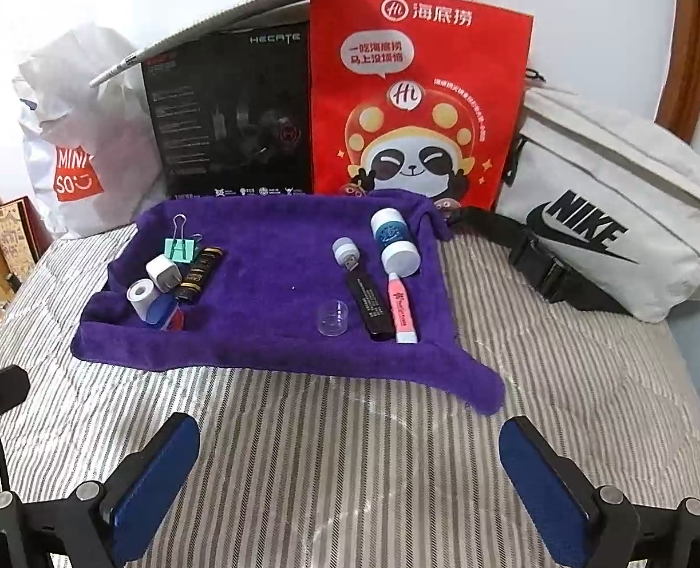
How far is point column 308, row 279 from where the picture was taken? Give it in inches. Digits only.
13.5
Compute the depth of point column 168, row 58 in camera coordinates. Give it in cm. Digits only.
31.1
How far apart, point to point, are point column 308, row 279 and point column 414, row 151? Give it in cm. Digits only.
18.6
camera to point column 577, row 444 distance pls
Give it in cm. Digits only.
22.1
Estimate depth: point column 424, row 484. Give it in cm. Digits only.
20.8
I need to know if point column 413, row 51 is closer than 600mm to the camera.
yes
